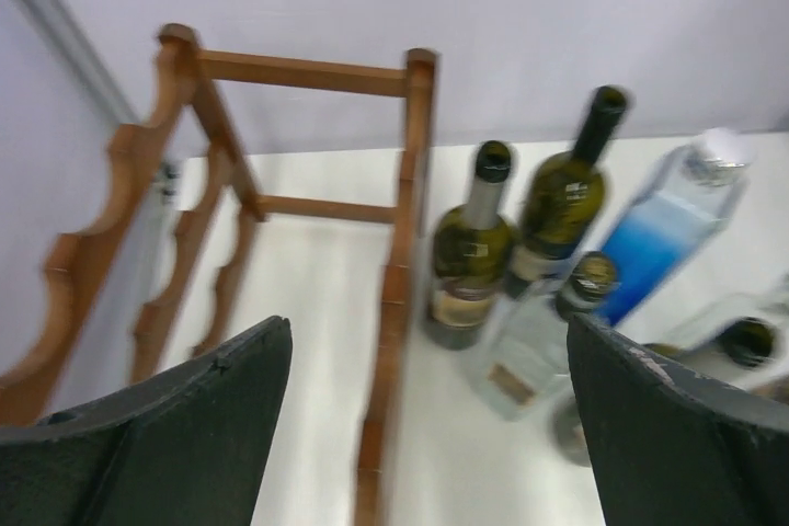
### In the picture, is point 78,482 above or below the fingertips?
Point 78,482 appears below the fingertips in the picture.

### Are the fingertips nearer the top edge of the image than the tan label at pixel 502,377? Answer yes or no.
Yes.

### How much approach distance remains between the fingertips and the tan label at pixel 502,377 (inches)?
Roughly 4.5 in ahead of the tips.

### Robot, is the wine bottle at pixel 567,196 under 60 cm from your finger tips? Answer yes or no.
Yes.

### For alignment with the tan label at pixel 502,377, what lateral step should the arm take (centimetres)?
Approximately 6.5 cm to the right.

